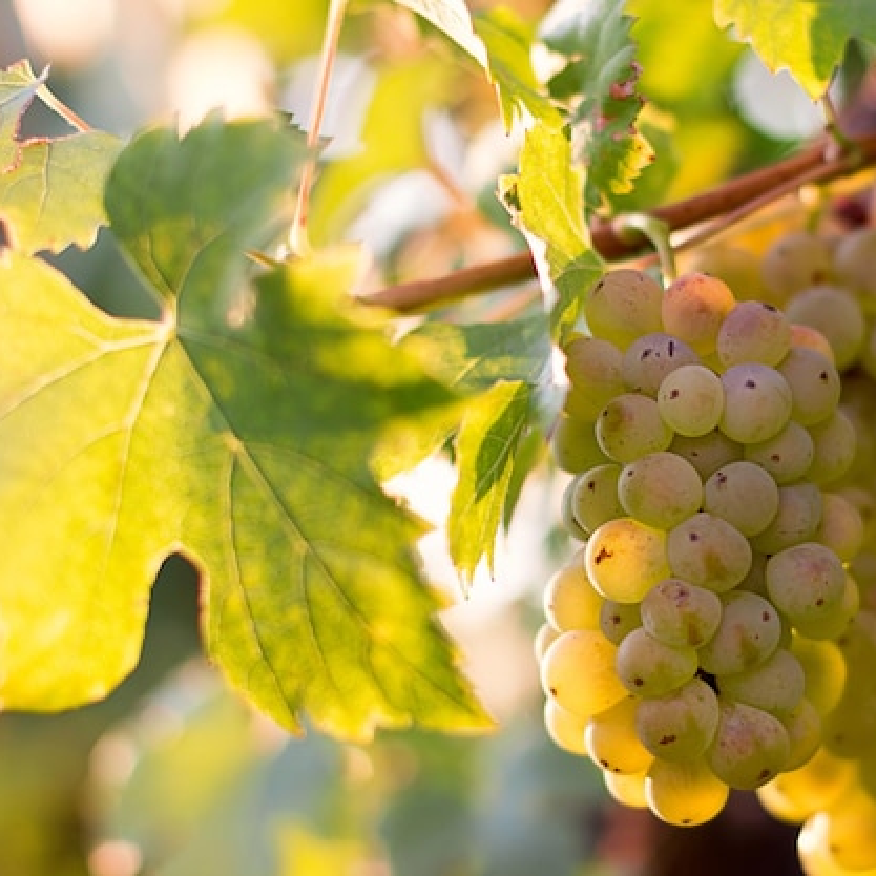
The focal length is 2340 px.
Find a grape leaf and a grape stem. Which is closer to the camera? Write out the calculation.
Grape leaf: pixel (488, 423), depth ≈ 40.3 cm
Grape stem: pixel (761, 188), depth ≈ 48.0 cm
Depths: 40.3 < 48.0
Closer: grape leaf
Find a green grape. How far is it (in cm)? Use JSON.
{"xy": [805, 582], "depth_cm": 39.5}
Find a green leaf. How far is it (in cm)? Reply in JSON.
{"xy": [553, 223], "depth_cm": 41.6}
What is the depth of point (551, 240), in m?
0.413
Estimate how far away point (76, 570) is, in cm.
42.7
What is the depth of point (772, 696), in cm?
39.2
